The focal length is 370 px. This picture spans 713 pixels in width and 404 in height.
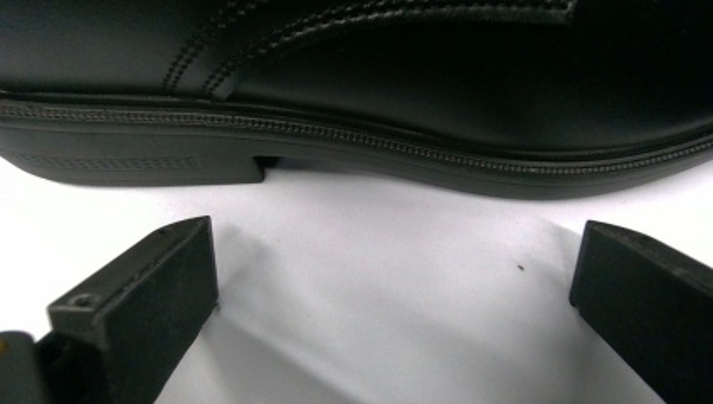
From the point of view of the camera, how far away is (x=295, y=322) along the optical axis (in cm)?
9.6

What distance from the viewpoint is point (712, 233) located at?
0.341 ft

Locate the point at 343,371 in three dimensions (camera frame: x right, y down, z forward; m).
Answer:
(-0.003, 0.042, 0.091)

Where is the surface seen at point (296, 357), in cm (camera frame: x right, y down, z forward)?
(-1.5, 4.0, 9.2)

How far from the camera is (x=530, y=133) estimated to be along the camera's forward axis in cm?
8.7

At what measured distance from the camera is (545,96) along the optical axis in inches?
3.07

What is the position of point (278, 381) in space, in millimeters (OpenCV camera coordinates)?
(-19, 45, 90)

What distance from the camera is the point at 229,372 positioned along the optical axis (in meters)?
0.091

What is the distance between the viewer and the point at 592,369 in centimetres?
9.0

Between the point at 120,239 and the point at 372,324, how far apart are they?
7.8 cm

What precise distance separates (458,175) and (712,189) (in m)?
0.082

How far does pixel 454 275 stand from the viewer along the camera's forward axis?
100mm

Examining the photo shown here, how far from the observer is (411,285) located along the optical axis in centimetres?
9.9

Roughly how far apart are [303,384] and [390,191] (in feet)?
0.191

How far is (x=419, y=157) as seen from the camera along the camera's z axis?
0.297ft

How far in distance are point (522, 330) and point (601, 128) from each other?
0.053 m

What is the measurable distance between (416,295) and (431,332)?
0.010m

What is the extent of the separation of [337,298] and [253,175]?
4.3cm

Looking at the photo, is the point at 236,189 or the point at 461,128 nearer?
the point at 461,128
